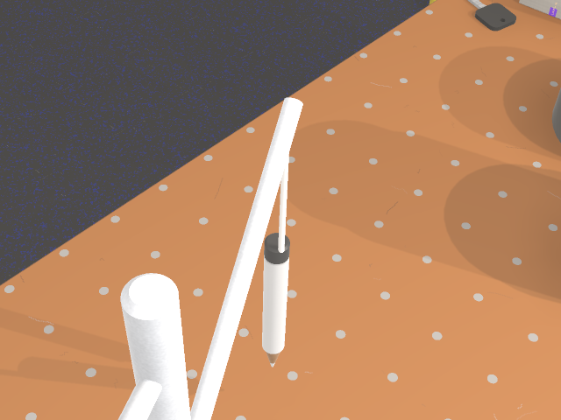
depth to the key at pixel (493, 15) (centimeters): 65.7
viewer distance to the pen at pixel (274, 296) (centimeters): 38.0
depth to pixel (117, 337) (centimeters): 47.3
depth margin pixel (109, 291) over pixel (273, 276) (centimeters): 12.2
